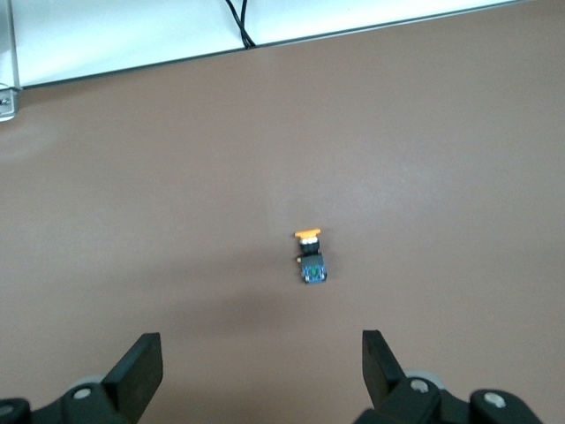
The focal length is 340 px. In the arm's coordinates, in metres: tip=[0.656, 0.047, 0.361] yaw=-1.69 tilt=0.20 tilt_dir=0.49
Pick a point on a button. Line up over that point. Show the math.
Button: at (309, 255)
Where the gripper would land: (302, 264)
Gap right in the image ≈ 0.012 m
Gap up in the image ≈ 0.012 m
Image right, in the arm's axes = (cos(yaw), sin(yaw)) = (cos(-1.69), sin(-1.69)) = (-0.119, -0.993)
Image up, in the arm's axes = (-sin(yaw), cos(yaw)) = (0.993, -0.119)
Move = gap right · image right + gap up · image up = 0.012 · (-0.119, -0.993) + 0.012 · (0.993, -0.119) = (0.010, -0.013) m
Goal = tip + move = (0.656, 0.047) + (0.010, -0.013) = (0.666, 0.034) m
Distance to move = √(0.010² + (-0.013)²) = 0.016 m
Already lined up (within 0.02 m)? 0.016 < 0.02, so yes
